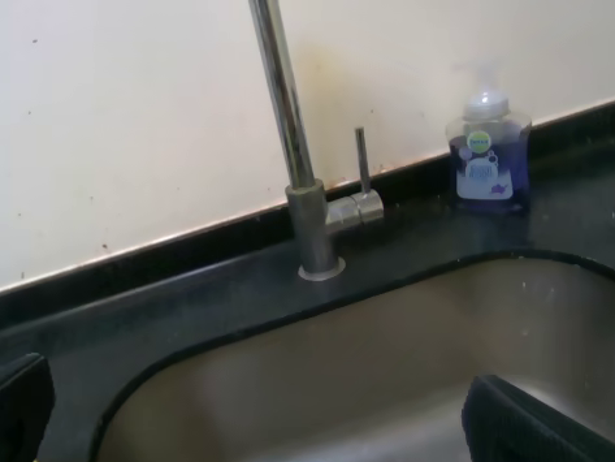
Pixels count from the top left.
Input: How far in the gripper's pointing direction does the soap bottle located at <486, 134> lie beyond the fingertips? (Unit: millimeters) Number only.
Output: 367
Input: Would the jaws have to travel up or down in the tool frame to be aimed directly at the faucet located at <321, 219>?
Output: down
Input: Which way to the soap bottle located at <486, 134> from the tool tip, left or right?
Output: right
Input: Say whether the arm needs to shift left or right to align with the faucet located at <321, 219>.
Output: right
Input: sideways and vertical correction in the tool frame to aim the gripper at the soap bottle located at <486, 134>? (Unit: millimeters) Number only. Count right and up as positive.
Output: [229, -39]
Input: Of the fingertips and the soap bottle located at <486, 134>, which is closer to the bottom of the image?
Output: the fingertips
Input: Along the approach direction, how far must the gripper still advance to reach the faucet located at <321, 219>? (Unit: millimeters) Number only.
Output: 286
